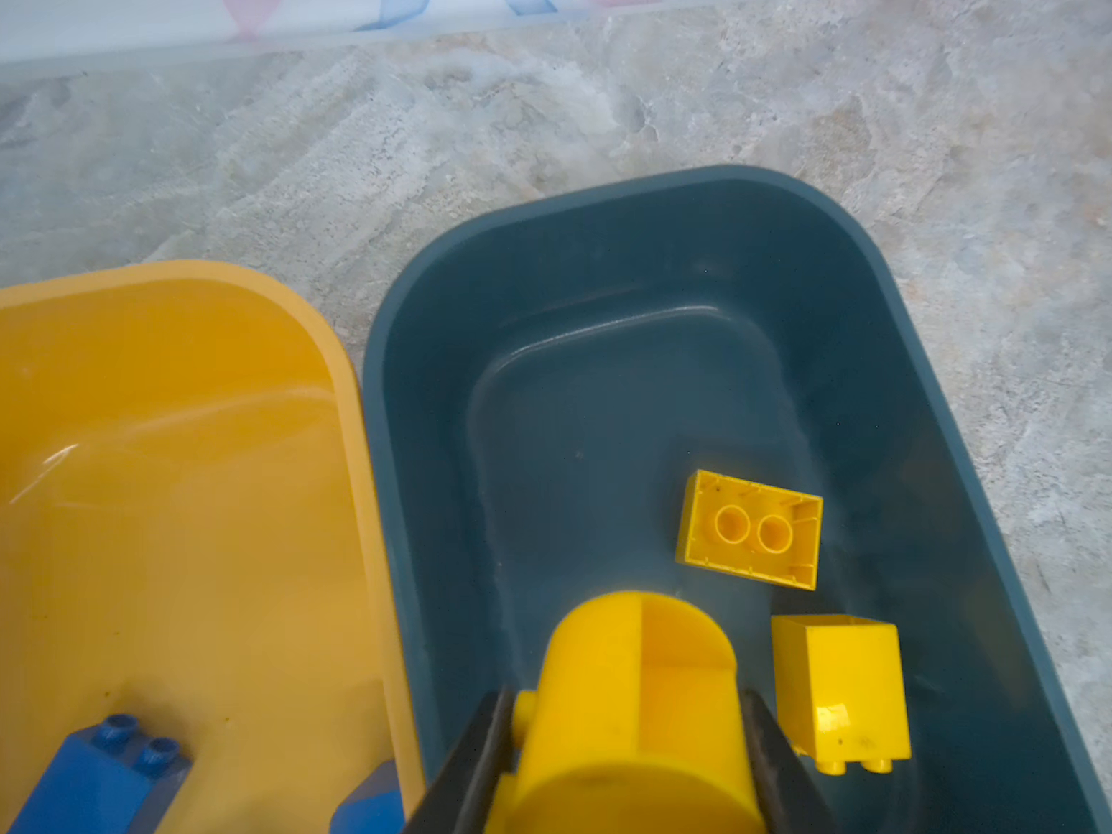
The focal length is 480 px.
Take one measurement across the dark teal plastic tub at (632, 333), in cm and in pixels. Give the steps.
Physical span ≈ 16.6 cm
Edge pixels: (396, 598), (986, 501)
Span in the image = sqrt((986 - 396)^2 + (598 - 501)^2) = 598 px
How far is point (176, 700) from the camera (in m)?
0.168
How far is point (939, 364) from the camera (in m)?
0.224
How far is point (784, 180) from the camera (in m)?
0.158
